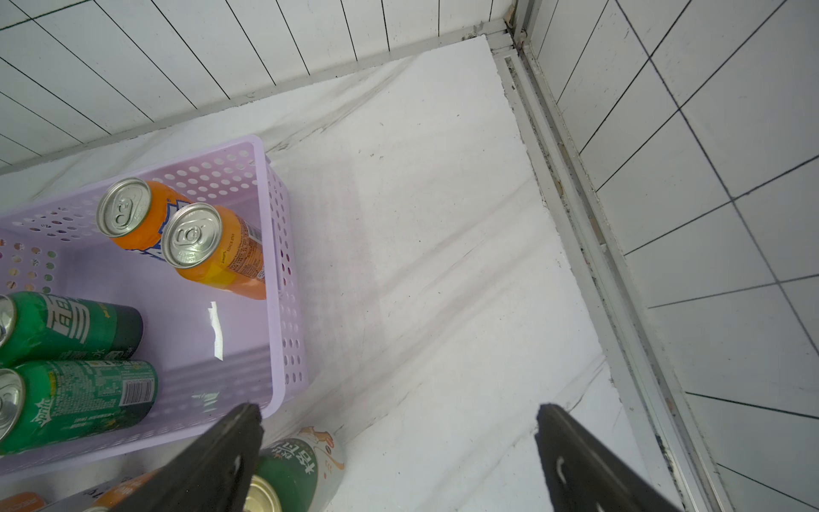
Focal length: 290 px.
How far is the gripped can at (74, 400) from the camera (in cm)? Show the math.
Real size ~ 6.5 cm
Endpoints: (66, 361), (83, 436)
Size in pixels = sqrt((83 - 66)**2 + (436 - 361)**2) = 77 px
Depth = focal length * real size / size in pixels = 290 * 6.5 / 77 = 24.5 cm
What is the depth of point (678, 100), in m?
0.25
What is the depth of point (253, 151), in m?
0.31
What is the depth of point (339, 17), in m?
0.37
